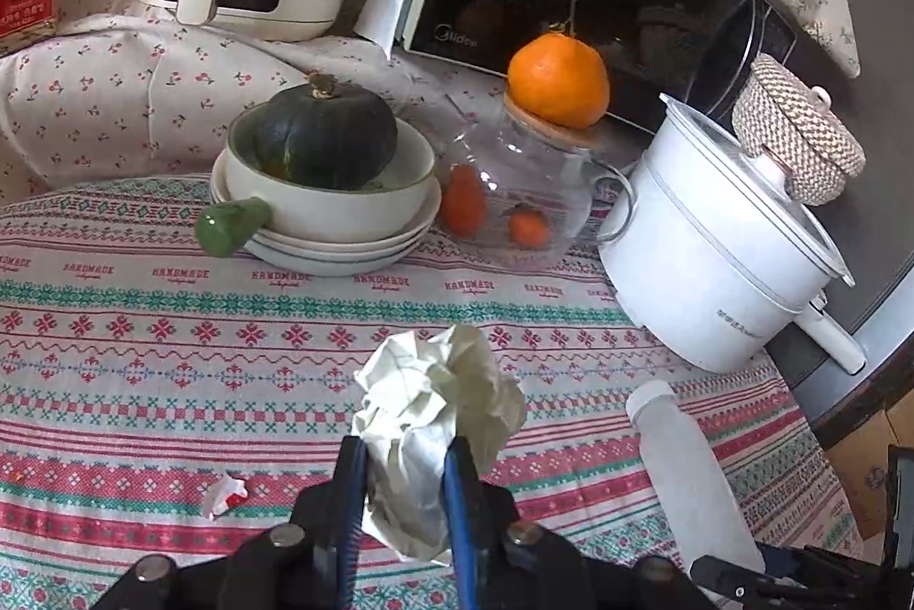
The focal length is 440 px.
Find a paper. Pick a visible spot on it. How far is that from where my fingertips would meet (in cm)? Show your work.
Where the fingertips would meet: pixel (402, 456), depth ~ 13.1 cm
Paper: pixel (440, 389), depth ~ 12.3 cm
Ahead = object depth - fingertip depth = 12.3 - 13.1 = -0.8 cm
Right of the fingertips ~ 1.1 cm
Down from the fingertips ~ -2.1 cm
Distance = sqrt(ahead**2 + right**2 + down**2) = sqrt((-0.8)**2 + 1.1**2 + (-2.1)**2) = 2.5 cm
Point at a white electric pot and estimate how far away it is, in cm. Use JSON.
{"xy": [715, 262], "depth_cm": 27.5}
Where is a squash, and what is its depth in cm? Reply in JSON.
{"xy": [328, 132], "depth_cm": 24.8}
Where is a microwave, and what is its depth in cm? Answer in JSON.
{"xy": [675, 16], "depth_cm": 28.7}
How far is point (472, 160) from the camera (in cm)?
31.8
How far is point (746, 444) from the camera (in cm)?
31.7
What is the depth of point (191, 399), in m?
0.215
